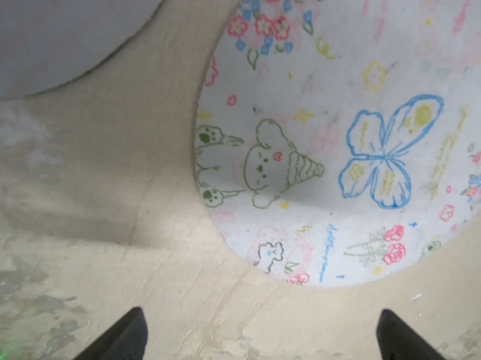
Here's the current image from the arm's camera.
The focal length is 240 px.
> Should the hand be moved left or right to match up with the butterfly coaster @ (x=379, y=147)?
right
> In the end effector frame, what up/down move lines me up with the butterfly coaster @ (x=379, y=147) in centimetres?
up by 5.0
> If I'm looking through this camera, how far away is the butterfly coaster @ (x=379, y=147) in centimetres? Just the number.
12.4
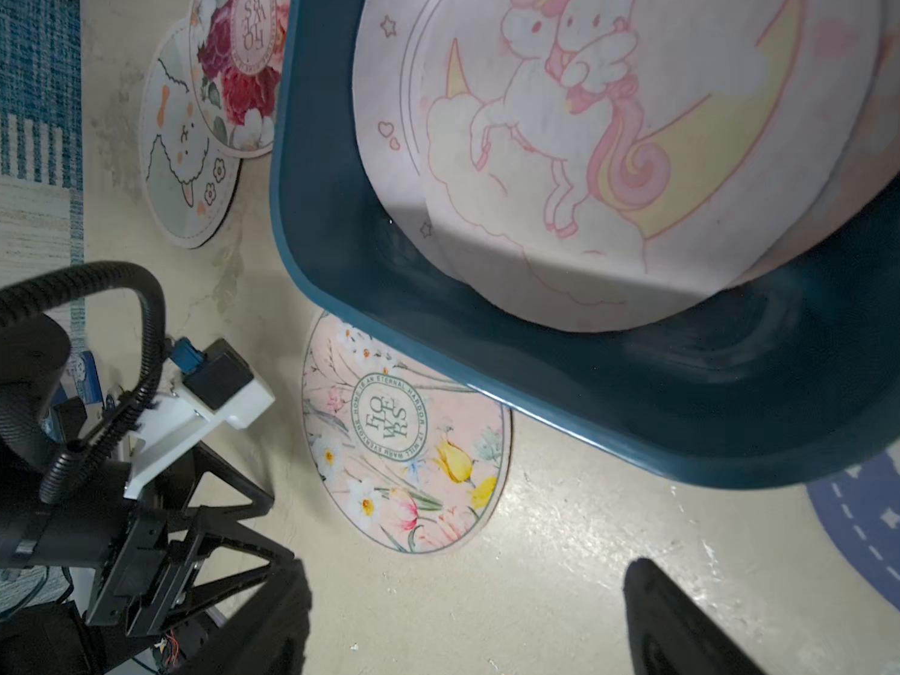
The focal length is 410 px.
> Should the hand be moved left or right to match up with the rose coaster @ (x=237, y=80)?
left
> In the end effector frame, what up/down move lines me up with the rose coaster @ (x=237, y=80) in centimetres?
up by 12.8
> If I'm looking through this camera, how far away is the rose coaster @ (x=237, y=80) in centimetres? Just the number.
32.3
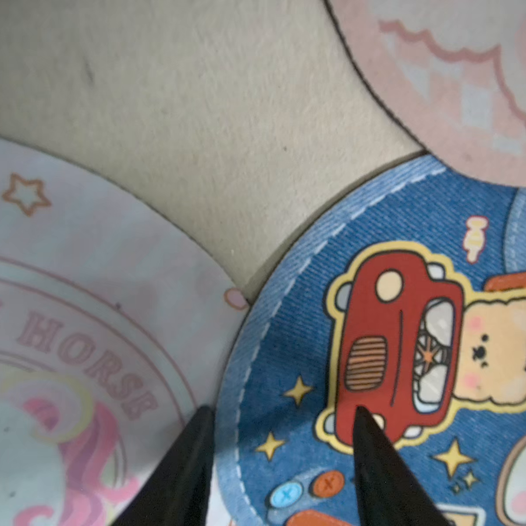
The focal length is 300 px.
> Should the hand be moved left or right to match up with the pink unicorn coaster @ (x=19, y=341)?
left
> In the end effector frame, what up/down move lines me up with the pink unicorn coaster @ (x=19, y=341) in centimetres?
up by 4.0
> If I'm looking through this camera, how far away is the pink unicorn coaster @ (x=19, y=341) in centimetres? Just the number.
7.0
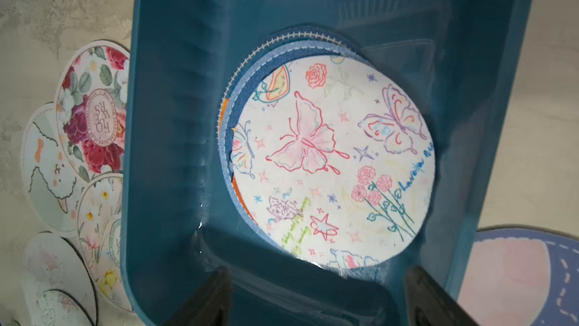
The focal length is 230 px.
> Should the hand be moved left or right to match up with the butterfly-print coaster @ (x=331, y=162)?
right
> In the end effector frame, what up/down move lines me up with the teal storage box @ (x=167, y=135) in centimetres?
up by 0.8
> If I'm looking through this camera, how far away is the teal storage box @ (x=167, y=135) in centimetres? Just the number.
20.9
